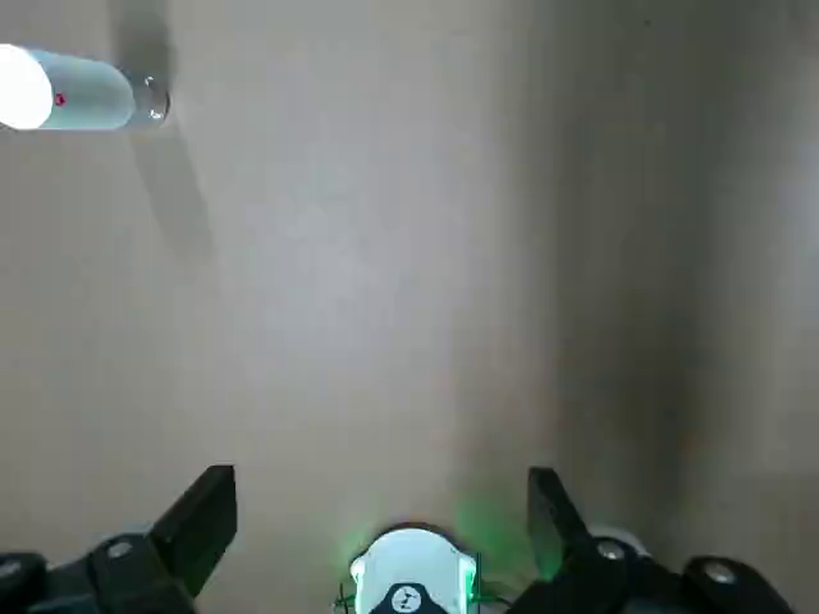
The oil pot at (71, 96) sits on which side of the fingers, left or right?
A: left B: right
A
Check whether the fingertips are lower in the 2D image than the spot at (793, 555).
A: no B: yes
A
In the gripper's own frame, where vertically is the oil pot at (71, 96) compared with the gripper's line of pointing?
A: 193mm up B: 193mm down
A
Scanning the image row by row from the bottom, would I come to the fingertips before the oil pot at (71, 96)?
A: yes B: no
A
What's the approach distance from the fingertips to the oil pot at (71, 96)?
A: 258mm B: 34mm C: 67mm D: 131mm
A
